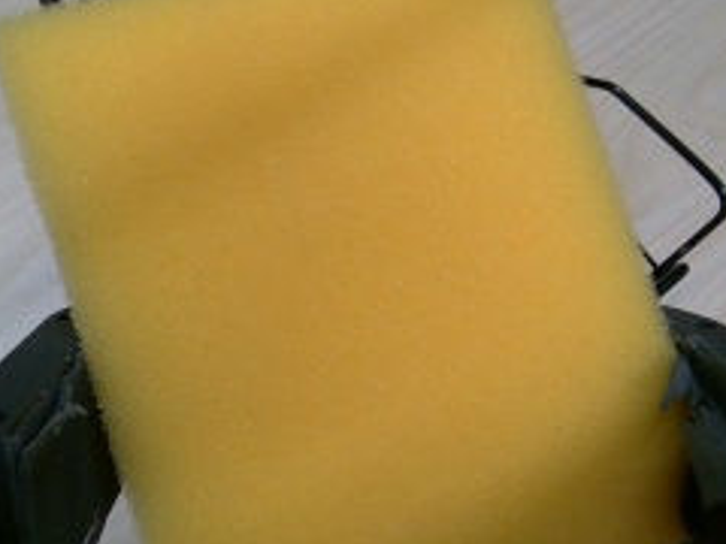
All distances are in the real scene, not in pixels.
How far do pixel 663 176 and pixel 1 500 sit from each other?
29.2cm

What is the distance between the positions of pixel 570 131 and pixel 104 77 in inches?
2.24

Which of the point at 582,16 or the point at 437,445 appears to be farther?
the point at 582,16

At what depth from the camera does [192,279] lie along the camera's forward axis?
0.241 feet

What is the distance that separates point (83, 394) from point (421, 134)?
0.050 metres

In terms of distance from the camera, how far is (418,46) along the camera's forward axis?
81 mm

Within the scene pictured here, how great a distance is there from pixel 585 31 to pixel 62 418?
12.25 inches

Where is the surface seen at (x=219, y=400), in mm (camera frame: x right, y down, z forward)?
(-16, 15, 73)

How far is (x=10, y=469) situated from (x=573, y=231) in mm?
68

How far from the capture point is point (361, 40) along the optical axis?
0.080m

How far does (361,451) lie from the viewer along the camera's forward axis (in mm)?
74

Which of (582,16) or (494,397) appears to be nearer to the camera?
(494,397)

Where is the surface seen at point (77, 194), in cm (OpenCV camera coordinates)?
(-3.3, -0.9, 7.4)

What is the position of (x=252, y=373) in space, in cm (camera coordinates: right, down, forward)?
(-1.3, 1.1, 7.3)

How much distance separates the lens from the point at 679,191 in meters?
0.292

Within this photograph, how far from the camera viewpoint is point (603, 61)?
1.026 ft

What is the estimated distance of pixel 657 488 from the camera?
0.080 metres

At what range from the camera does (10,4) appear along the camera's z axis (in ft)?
0.855

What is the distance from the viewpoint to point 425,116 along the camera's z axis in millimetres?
80
